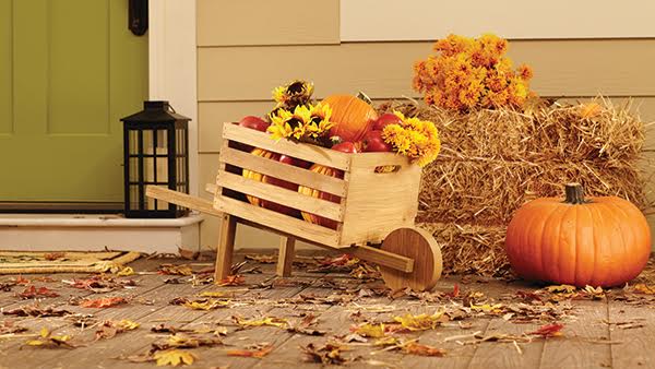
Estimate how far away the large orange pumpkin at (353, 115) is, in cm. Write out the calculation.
Edge pixels: (330, 117), (377, 117)
Physical size ≈ 14.3 cm
Size in the image = 377 − 330 = 47 px
Focal length ≈ 1770 px
Distance = focal length × physical size ÷ size in the image = 1770 × 14.3 ÷ 47 = 538.5 cm
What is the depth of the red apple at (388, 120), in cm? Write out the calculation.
Edge pixels: (372, 129), (400, 118)
Physical size ≈ 9.1 cm
Size in the image = √((400 − 372)² + (129 − 118)²) = 30 px
Distance = focal length × physical size ÷ size in the image = 1770 × 9.1 ÷ 30 = 536.9 cm
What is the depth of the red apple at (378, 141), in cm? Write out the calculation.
Edge pixels: (364, 147), (391, 147)
Physical size ≈ 8.2 cm
Size in the image = 391 − 364 = 27 px
Distance = focal length × physical size ÷ size in the image = 1770 × 8.2 ÷ 27 = 537.6 cm
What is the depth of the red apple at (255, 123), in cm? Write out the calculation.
Edge pixels: (241, 118), (268, 126)
Physical size ≈ 8.8 cm
Size in the image = √((268 − 241)² + (126 − 118)²) = 28 px
Distance = focal length × physical size ÷ size in the image = 1770 × 8.8 ÷ 28 = 556.3 cm
